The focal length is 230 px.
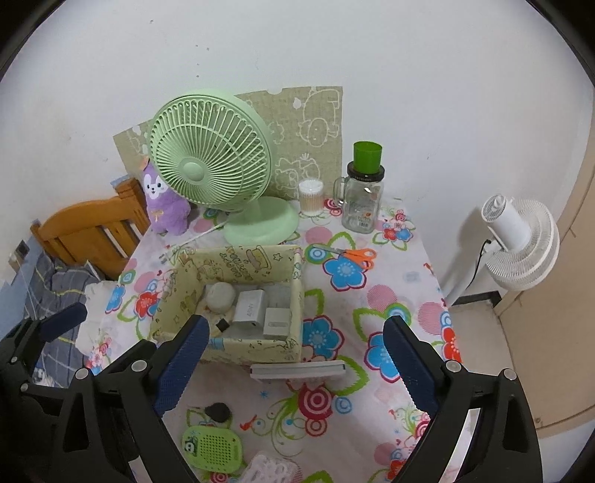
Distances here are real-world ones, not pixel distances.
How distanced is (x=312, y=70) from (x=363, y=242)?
374mm

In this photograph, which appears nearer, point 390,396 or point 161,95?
point 390,396

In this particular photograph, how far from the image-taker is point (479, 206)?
56.0 centimetres

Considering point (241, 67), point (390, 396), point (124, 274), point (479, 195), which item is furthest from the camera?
point (479, 195)

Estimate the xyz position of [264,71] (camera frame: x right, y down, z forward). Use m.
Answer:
(-0.063, -0.369, 0.349)

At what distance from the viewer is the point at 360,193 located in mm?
401

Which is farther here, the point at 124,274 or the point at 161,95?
the point at 124,274

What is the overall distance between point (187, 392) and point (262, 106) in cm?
55.2

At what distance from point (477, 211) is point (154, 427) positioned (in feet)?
2.814

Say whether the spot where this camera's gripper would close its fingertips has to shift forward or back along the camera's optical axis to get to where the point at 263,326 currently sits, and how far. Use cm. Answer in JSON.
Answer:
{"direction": "forward", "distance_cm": 20.4}

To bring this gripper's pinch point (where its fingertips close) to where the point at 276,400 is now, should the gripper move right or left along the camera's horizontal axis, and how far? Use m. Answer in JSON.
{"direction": "left", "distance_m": 0.027}

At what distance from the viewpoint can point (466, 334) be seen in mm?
941

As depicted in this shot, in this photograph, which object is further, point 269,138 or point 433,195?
point 433,195

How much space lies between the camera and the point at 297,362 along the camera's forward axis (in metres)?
0.271

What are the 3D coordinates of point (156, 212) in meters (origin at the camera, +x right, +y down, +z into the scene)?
(-0.342, -0.103, 0.481)

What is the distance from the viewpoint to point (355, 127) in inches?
17.28

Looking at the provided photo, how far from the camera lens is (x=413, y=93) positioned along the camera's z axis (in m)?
0.360

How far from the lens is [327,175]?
1.751 feet

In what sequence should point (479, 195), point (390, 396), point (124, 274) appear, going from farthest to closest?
point (479, 195) → point (124, 274) → point (390, 396)

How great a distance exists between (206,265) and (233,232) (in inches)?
5.69

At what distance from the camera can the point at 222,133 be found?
24.9 cm

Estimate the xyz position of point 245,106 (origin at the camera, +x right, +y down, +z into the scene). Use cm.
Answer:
(-6.4, -18.7, 24.2)

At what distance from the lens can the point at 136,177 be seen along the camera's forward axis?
51.6cm

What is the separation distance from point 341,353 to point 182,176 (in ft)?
1.163

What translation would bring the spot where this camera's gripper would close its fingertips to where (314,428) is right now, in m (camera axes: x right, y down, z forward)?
(0.023, 0.193, 0.110)

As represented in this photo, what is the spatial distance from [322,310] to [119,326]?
41.6cm

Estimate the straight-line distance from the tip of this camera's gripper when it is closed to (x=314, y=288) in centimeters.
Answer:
26.6
